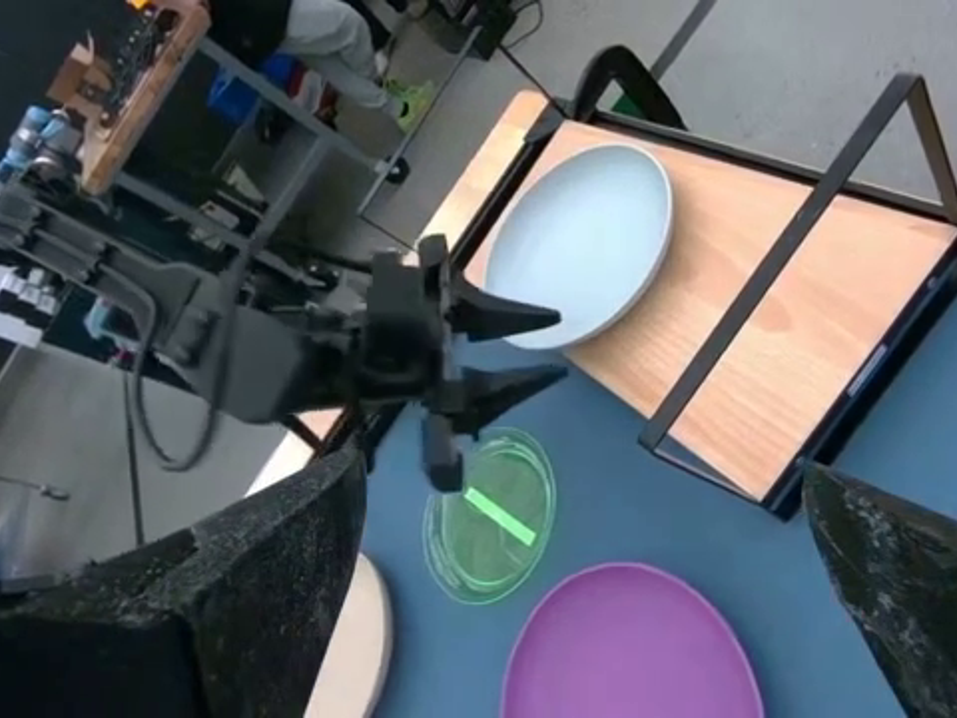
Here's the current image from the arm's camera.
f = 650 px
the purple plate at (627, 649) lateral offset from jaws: 7 cm to the right
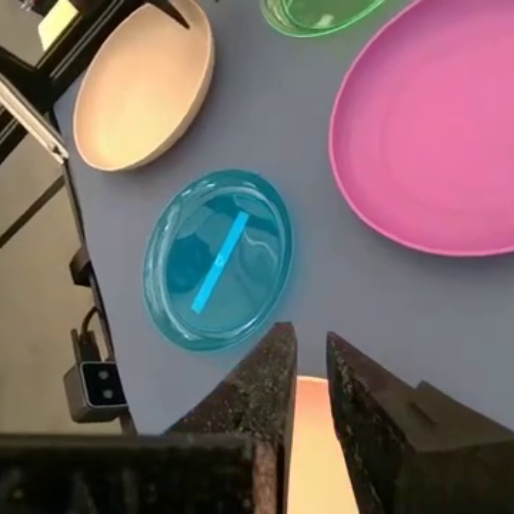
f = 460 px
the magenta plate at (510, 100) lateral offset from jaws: 15 cm to the right
